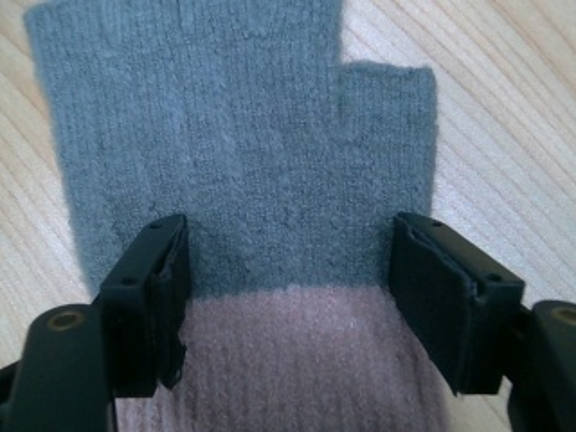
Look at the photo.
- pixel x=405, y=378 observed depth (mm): 110
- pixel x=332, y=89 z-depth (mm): 114
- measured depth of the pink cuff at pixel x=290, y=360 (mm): 109
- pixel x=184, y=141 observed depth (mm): 93
